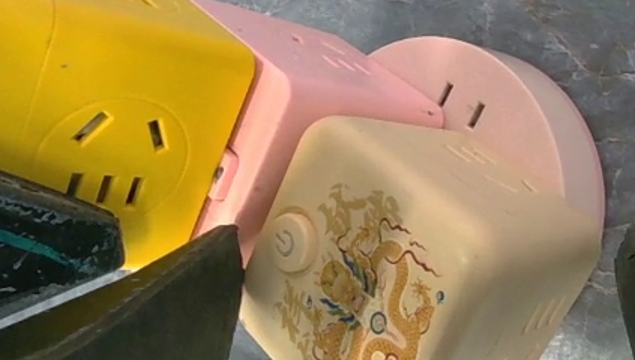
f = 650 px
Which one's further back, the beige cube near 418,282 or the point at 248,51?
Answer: The point at 248,51
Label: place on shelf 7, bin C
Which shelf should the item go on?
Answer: Shelf 7.
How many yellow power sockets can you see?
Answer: Just one.
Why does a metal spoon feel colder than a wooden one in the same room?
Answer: Metal conducts heat away from your hand faster than wood does.
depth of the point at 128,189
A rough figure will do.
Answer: About 147mm
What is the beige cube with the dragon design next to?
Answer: It is next to the pink cube-shaped socket.
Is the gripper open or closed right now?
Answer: The gripper's visible jaws look at least partly open, with a gap between them.
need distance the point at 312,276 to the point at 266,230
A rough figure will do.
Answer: About 18mm
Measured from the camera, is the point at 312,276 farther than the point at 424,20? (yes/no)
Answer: No
